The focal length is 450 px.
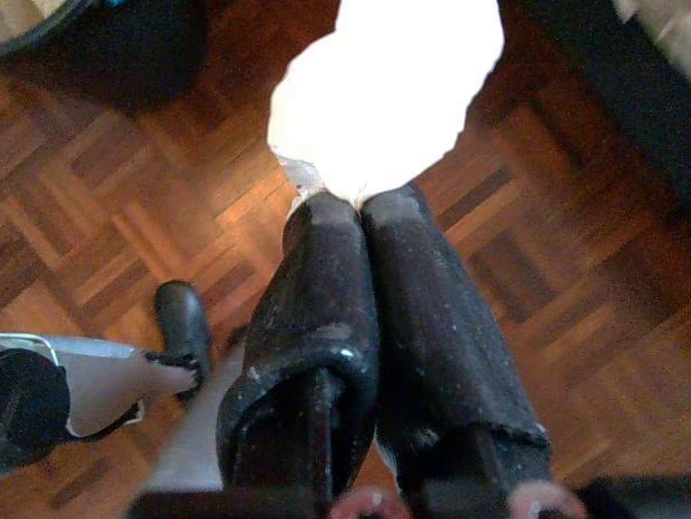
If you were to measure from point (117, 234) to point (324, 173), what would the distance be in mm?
687

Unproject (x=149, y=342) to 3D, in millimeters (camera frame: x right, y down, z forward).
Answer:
(-302, 128, 688)

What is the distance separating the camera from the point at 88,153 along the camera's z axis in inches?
26.16

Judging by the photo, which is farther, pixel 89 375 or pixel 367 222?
pixel 89 375

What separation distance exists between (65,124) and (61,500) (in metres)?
0.580

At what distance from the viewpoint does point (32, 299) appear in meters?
0.686

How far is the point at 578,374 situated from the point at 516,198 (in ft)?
0.954

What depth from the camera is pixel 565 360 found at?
696mm

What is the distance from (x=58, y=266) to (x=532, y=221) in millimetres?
727

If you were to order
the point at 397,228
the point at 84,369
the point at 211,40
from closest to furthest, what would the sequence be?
the point at 397,228
the point at 84,369
the point at 211,40

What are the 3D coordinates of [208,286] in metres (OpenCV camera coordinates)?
(-0.210, 0.042, 0.681)

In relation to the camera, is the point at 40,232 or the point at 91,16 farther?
the point at 40,232

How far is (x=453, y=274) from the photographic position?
0.062 meters

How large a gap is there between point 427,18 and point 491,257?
642 mm

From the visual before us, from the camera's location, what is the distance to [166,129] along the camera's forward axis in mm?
661

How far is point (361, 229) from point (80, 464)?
2.697ft

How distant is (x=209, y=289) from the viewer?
682mm

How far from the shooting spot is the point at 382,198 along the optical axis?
0.077m

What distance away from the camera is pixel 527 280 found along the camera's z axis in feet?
2.269

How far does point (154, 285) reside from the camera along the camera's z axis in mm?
682

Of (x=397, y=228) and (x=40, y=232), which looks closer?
(x=397, y=228)

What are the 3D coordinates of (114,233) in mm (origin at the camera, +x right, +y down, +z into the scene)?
(-351, -39, 675)

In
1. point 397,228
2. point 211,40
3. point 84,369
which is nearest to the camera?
point 397,228
